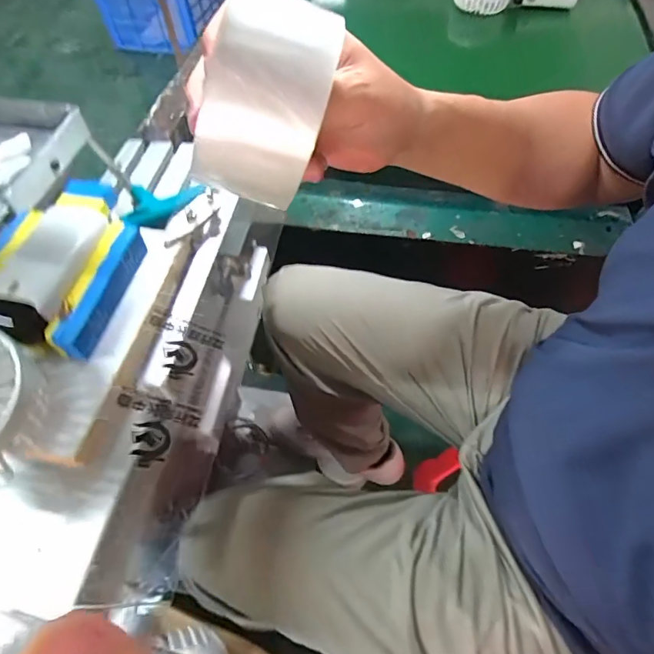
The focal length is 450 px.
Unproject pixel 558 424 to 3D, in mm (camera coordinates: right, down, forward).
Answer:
(160, 66, 310)

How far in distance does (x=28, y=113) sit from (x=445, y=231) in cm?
51.0

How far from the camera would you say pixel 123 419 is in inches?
11.61

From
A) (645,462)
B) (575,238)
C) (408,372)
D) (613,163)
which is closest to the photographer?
(645,462)

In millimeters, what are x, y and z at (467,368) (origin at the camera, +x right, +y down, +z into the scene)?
(159, 46, 503)

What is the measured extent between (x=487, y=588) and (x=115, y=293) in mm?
398

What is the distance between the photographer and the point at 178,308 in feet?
1.058

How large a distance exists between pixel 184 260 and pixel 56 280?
0.086 m

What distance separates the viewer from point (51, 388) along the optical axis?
26.8cm

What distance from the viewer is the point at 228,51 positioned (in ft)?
0.559

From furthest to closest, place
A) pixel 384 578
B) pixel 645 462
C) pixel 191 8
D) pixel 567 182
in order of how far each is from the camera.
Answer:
pixel 191 8, pixel 384 578, pixel 567 182, pixel 645 462

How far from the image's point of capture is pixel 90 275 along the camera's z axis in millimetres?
280

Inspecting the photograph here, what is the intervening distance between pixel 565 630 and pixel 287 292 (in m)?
0.406

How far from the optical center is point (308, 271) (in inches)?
21.42

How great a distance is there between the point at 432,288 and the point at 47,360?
15.98 inches

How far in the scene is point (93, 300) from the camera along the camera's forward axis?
10.86 inches

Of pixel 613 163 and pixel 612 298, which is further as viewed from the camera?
pixel 613 163

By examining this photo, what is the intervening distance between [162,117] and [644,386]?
567 mm

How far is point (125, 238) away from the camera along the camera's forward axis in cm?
29.5

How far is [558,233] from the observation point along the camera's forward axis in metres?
0.621

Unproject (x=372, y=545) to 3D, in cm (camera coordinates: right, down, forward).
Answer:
(4.3, 20.6, 43.6)

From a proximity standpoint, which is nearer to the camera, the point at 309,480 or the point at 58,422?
the point at 58,422

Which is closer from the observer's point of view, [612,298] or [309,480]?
[612,298]
